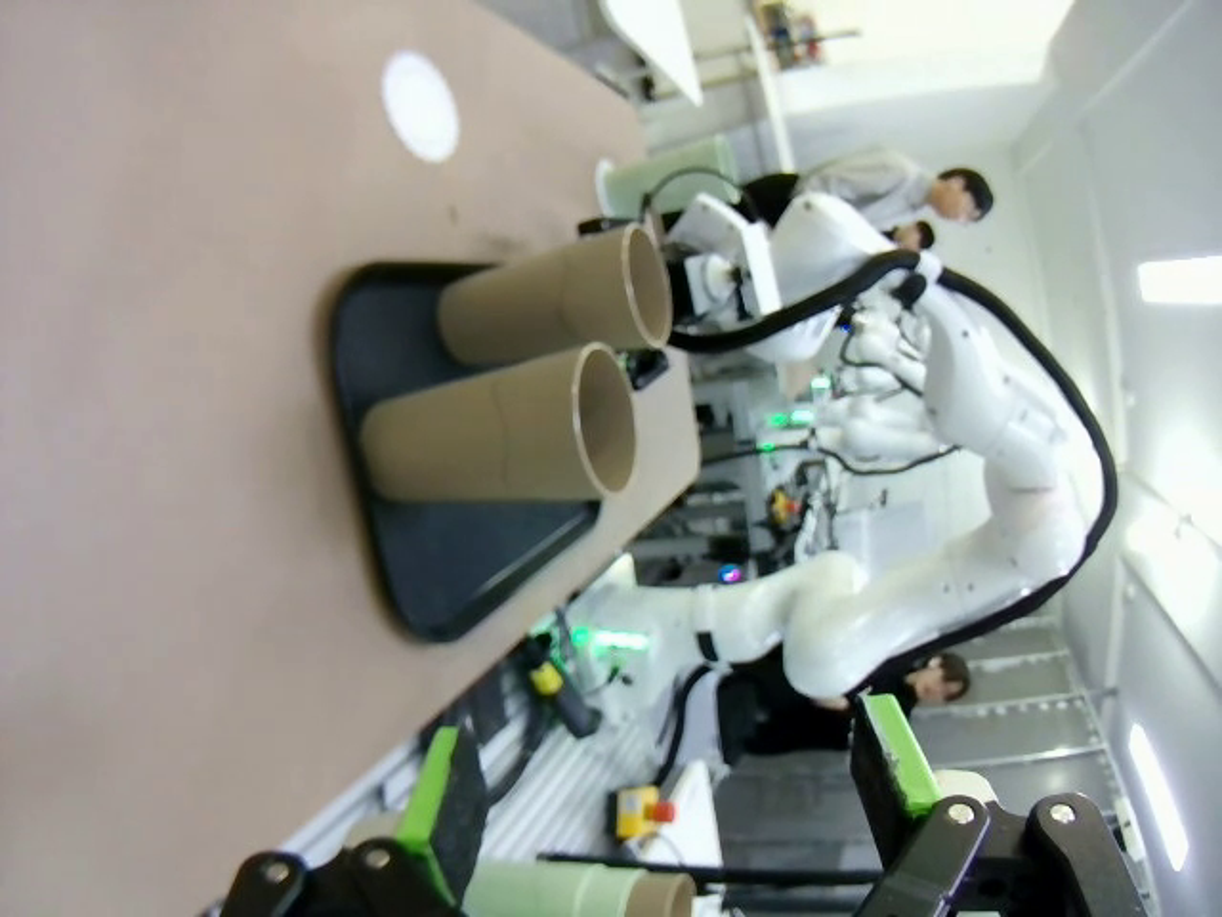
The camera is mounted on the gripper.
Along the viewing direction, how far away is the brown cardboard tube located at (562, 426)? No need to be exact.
~346 millimetres
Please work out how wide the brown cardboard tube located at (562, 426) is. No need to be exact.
~72 millimetres
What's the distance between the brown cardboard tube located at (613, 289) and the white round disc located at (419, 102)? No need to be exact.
~249 millimetres
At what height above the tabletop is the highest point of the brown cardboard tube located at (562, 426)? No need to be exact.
~161 millimetres
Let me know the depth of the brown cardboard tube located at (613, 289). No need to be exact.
~431 millimetres
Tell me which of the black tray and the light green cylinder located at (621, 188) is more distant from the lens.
the light green cylinder
